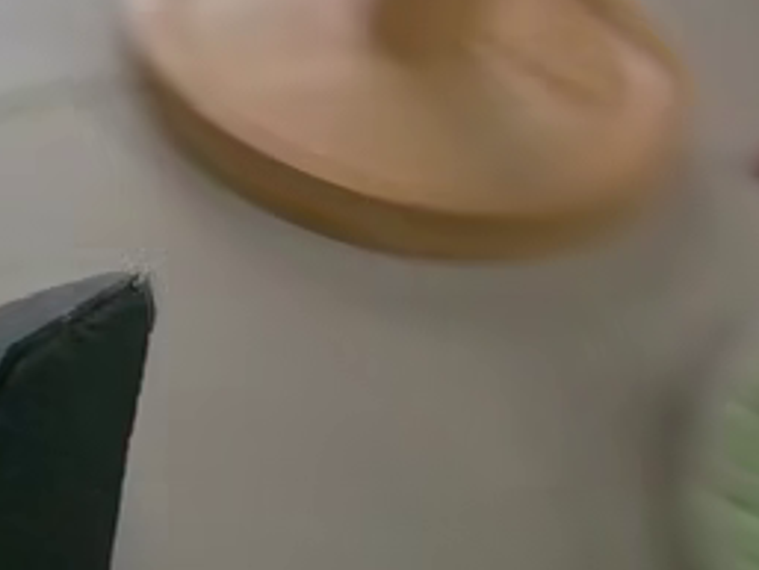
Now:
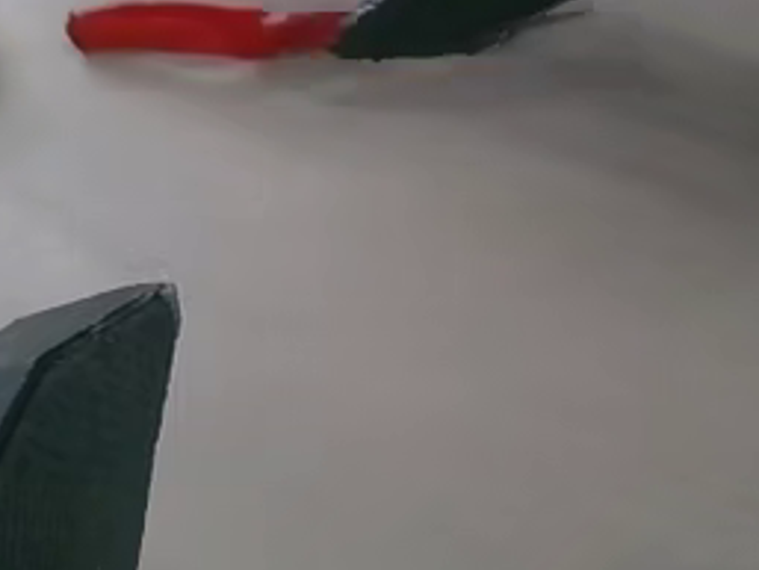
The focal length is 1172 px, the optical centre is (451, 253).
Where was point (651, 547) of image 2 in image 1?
out of view
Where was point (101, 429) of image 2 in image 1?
on the gripper
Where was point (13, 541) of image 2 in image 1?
on the gripper
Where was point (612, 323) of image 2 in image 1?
out of view
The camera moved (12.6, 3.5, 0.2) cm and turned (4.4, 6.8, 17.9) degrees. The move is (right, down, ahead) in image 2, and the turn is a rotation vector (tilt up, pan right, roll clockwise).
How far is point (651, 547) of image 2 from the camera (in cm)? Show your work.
Same point in image 1: out of view, so can't triangulate
Depth by eye ≈ 15.7 cm
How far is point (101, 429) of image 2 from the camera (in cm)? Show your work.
Same point in image 1: it moves with the camera, so can't triangulate
Depth by eye ≈ 8.3 cm
